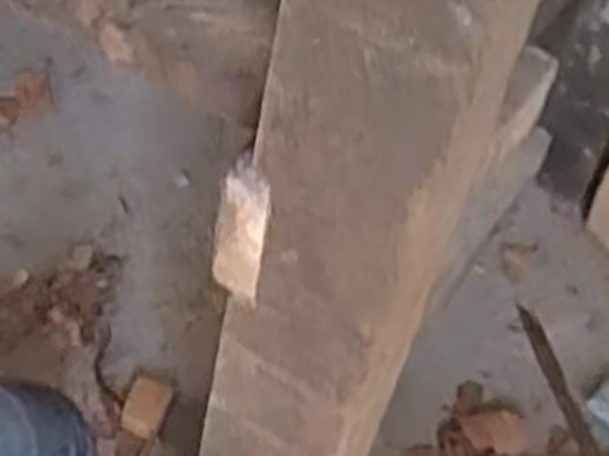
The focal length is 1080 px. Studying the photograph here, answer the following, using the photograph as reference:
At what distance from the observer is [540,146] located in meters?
0.84

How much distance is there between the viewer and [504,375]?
2.464ft

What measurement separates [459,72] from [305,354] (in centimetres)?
13.3

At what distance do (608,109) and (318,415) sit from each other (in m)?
0.51

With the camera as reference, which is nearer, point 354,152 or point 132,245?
point 354,152

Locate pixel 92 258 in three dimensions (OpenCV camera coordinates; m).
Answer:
(-0.150, 0.022, 0.770)

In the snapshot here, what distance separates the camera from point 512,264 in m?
0.81

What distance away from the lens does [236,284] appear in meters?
0.37

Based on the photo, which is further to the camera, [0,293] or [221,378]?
[0,293]

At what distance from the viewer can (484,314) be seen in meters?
0.78

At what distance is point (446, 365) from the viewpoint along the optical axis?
747 millimetres

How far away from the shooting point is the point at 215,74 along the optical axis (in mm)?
394

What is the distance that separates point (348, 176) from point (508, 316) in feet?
1.62

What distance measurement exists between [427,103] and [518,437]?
455 millimetres

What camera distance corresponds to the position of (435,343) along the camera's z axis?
0.76 metres

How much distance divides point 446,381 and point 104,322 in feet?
0.78

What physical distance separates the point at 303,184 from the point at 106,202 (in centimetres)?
54.4

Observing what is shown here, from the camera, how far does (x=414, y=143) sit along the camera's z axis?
11.53 inches

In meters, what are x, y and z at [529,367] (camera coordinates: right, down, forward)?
(0.158, 0.098, 0.758)

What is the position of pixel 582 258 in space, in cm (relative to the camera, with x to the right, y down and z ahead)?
(21.7, 2.4, 84.2)

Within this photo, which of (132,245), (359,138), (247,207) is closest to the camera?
(359,138)

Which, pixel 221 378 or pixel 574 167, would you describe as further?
pixel 574 167

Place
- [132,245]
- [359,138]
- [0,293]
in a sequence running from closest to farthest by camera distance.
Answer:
[359,138], [0,293], [132,245]
